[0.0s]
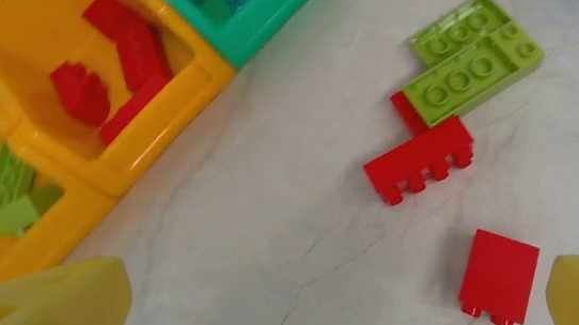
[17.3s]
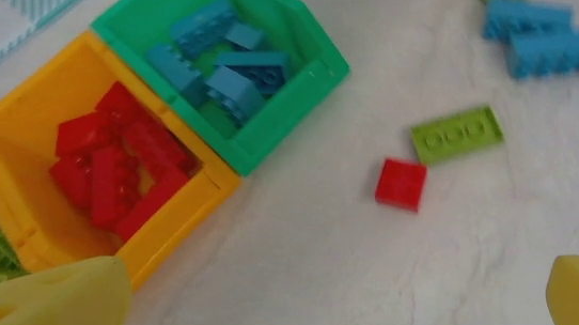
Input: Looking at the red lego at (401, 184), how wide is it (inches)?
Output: 1.2 inches
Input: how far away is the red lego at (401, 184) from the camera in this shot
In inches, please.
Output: 11.7 inches
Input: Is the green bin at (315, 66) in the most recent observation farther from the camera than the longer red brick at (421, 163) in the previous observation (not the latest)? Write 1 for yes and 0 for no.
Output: 1
